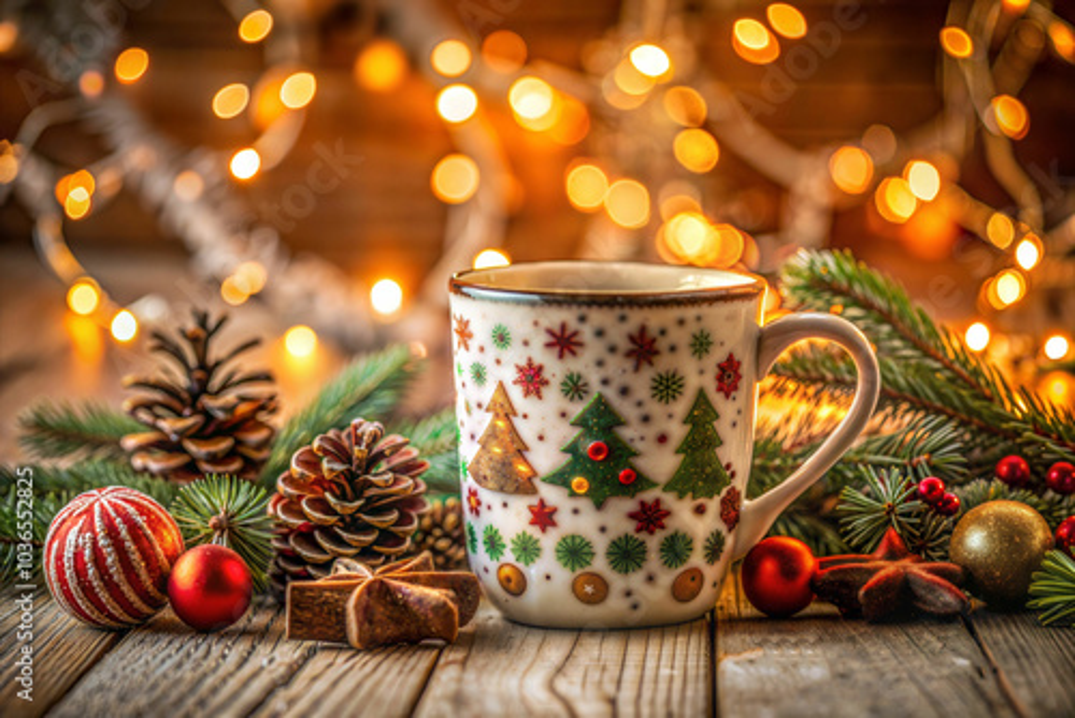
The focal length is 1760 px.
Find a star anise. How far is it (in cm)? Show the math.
Location: (891, 583)
Endpoints: (813, 579), (966, 596)
Size in the image = √((966 − 813)² + (596 − 579)²) = 154 px
True size ≈ 4.2 cm
Depth = focal length × true size / size in the image = 1760 × 4.2 / 154 = 48.0 cm
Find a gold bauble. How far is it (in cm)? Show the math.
Location: (1000, 551)
Endpoints: (994, 607), (1007, 501)
Size in the image = √((1007 − 994)² + (607 − 501)²) = 107 px
True size ≈ 3.0 cm
Depth = focal length × true size / size in the image = 1760 × 3.0 / 107 = 49.3 cm
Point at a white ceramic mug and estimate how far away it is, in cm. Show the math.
Location: (622, 435)
Endpoints: (502, 611), (729, 271)
Size in the image = √((729 − 502)² + (611 − 271)²) = 409 px
True size ≈ 11.1 cm
Depth = focal length × true size / size in the image = 1760 × 11.1 / 409 = 47.8 cm
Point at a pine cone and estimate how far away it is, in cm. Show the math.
Location: (345, 504)
Endpoints: (269, 572), (413, 448)
Size in the image = √((413 − 269)² + (572 − 448)²) = 190 px
True size ≈ 5.5 cm
Depth = focal length × true size / size in the image = 1760 × 5.5 / 190 = 50.9 cm
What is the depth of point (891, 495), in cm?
51.3
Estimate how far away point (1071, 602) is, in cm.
48.1
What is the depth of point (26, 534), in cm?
51.6
